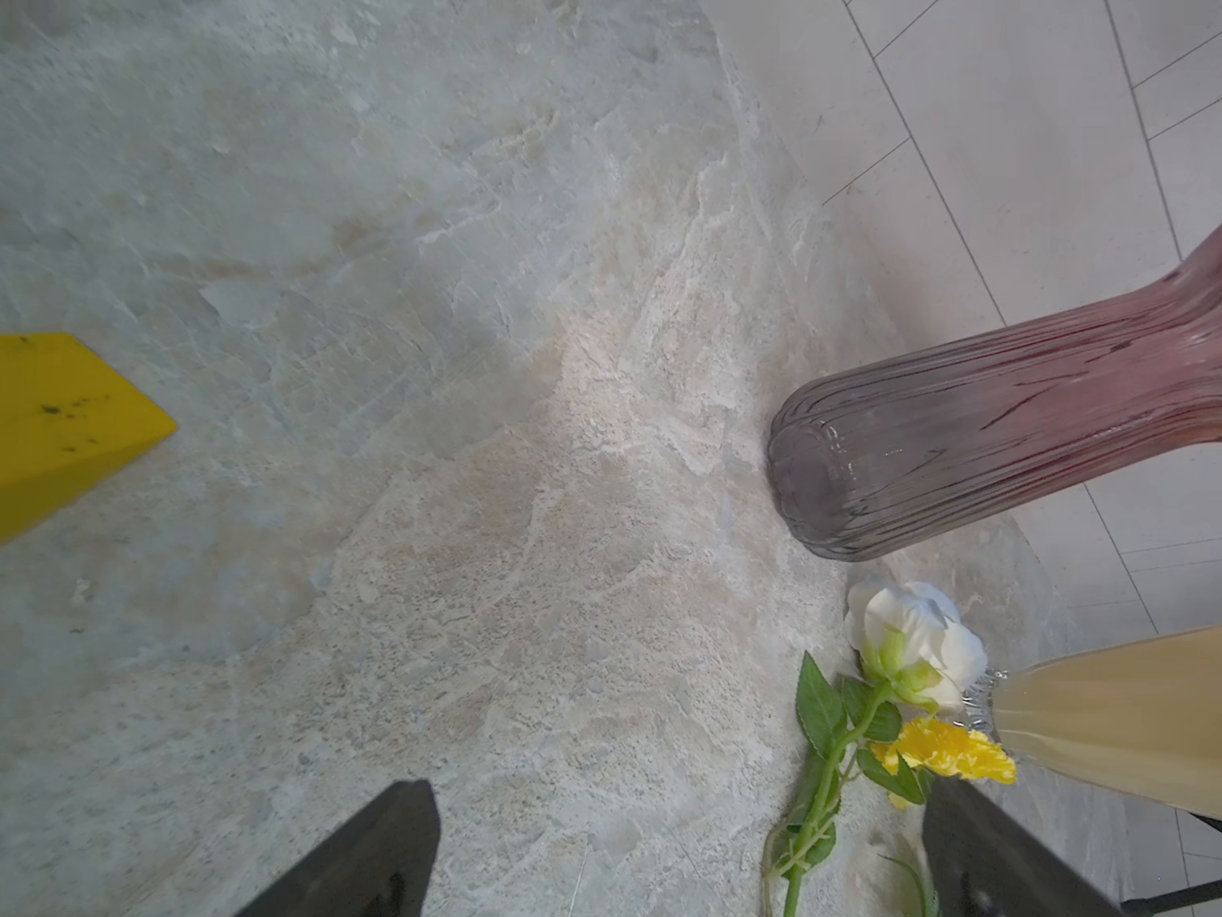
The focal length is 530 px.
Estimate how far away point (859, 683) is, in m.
0.306
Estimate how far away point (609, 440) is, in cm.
23.2
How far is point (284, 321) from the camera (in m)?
0.158
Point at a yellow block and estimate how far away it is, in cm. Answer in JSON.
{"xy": [70, 442], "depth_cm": 11.0}
